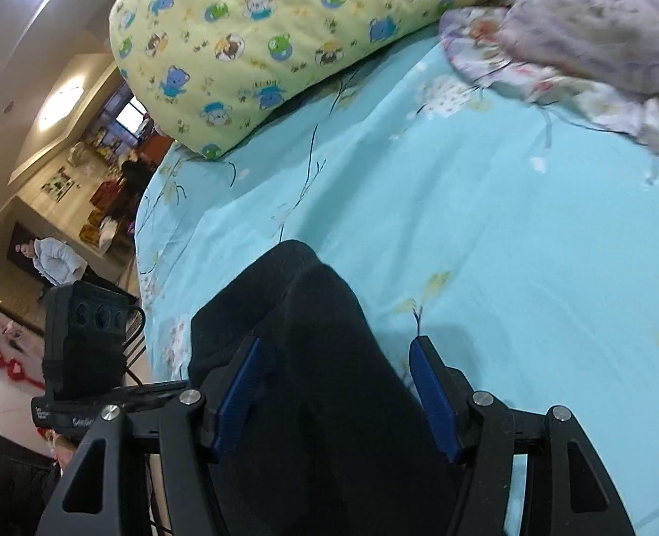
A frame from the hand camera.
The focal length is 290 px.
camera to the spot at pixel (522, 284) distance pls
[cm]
11.9
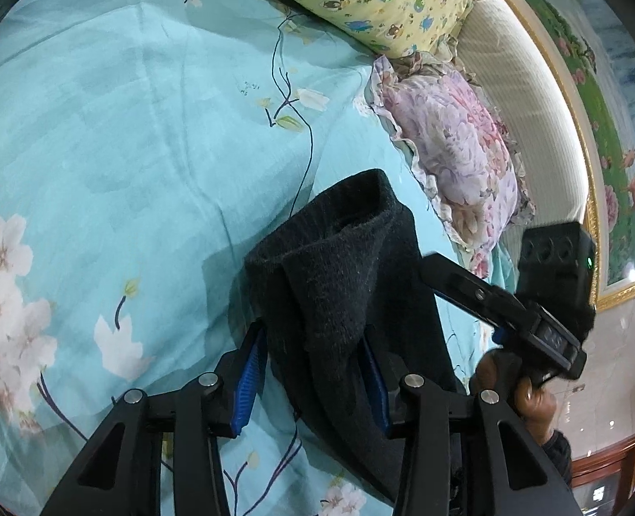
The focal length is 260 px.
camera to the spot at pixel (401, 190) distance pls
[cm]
28.5
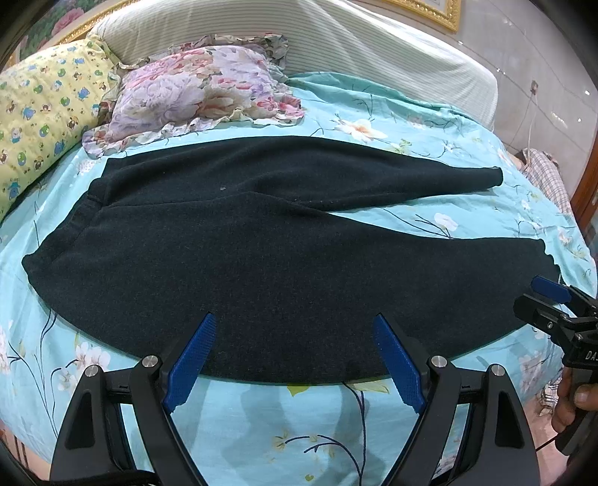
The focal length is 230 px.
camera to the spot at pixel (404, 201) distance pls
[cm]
26.3
